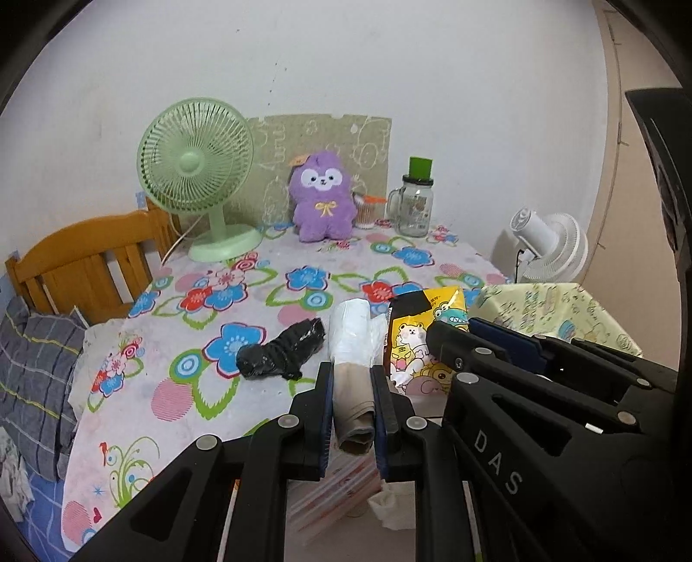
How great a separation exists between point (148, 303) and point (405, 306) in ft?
1.421

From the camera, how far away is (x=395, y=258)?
0.508 metres

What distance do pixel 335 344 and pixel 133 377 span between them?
0.975 ft

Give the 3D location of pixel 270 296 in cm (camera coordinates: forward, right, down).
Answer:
(39.4, -11.9, -0.9)

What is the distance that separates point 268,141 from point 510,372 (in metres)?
0.658

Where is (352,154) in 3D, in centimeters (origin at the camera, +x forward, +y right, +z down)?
(59.4, 0.9, -36.7)

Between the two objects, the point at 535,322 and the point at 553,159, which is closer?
the point at 535,322

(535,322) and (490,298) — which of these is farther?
(535,322)

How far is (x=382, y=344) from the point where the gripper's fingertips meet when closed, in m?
0.026

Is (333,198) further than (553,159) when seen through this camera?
No

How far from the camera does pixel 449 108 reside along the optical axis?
0.547m

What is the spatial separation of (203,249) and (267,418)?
1.336 feet

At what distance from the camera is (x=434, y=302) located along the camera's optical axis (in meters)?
0.148

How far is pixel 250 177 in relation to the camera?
572 mm

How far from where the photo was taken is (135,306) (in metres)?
0.357

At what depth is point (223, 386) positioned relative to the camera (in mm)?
255

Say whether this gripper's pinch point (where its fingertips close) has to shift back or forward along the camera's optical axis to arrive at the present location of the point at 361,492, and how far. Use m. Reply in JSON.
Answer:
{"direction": "forward", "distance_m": 0.045}

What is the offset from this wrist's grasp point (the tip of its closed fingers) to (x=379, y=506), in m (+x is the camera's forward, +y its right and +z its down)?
(0.016, 0.022, 0.109)

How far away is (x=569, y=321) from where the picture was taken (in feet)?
0.919

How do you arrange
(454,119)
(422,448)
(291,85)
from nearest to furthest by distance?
(422,448), (291,85), (454,119)

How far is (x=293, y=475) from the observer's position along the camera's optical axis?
64mm

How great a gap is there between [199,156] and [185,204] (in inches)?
3.69

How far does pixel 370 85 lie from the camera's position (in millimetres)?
489

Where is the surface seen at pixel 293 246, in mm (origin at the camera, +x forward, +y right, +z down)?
(540, -115, -117)

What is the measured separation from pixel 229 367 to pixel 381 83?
0.684 meters

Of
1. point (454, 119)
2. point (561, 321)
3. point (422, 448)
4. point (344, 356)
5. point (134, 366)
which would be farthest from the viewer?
point (454, 119)

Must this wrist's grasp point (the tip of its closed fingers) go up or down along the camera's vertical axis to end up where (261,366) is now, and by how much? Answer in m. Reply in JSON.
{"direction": "down", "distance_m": 0.028}
